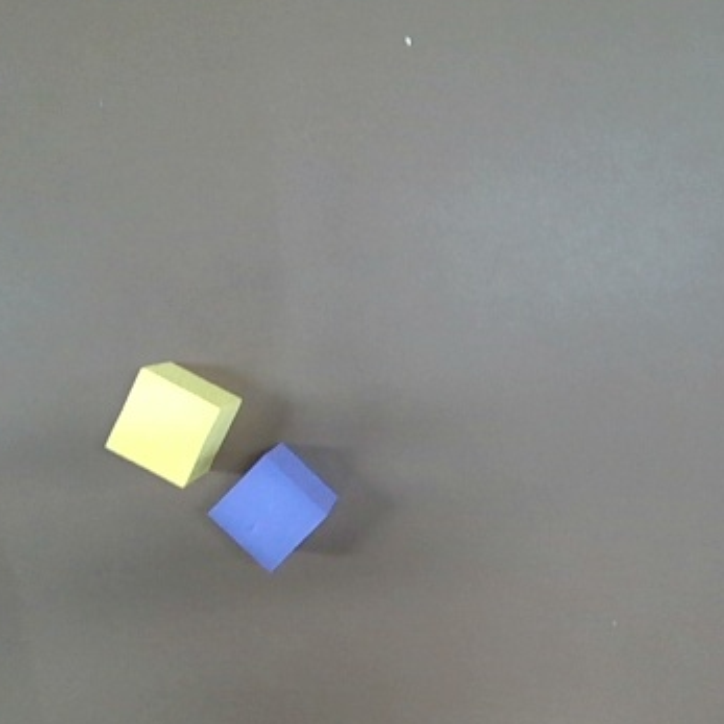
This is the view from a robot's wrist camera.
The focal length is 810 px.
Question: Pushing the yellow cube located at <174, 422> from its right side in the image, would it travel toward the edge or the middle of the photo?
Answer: The edge.

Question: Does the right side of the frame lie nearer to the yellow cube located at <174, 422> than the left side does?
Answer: No.

